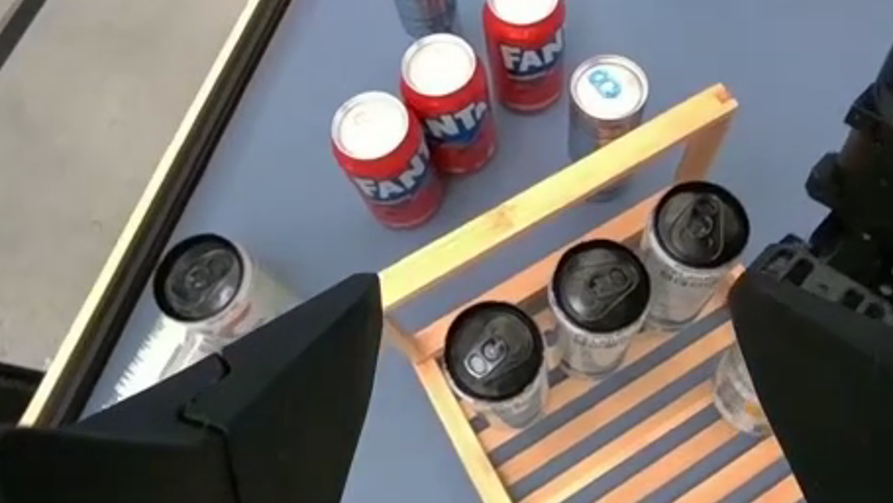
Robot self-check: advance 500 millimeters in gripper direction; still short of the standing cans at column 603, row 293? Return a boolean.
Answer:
False
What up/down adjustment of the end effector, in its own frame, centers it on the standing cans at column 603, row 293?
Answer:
115 millimeters down
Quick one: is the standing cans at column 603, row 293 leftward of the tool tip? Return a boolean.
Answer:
False
